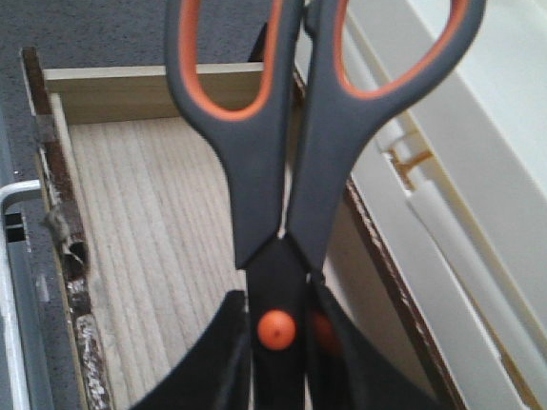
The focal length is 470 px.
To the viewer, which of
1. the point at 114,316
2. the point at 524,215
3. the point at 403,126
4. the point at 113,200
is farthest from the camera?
the point at 113,200

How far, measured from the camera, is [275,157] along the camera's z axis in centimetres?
10.8

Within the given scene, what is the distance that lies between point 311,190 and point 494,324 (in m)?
0.177

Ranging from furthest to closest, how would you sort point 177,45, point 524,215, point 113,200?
point 113,200 → point 524,215 → point 177,45

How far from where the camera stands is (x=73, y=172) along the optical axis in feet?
0.913

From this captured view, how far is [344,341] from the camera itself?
0.284 ft

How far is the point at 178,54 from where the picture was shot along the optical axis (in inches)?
4.20

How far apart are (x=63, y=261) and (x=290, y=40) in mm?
197

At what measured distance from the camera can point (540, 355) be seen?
21.8 centimetres

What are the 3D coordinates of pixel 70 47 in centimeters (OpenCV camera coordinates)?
(-23.2, -18.0, 53.5)

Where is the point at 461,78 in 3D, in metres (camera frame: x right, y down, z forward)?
(0.093, -0.063, 0.233)

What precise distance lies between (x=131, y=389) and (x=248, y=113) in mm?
231

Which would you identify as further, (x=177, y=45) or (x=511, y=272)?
(x=511, y=272)

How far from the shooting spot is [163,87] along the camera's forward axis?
35.7 centimetres

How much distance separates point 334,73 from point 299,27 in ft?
0.046

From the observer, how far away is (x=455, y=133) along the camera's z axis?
0.787 ft

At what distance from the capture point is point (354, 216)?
307mm

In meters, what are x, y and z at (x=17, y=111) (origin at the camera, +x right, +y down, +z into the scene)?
(-0.254, -0.093, 0.467)

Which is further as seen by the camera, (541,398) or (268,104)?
(541,398)

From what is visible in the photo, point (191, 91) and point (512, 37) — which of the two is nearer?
point (191, 91)

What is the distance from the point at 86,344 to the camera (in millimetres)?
228

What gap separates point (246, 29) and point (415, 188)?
19.26 inches
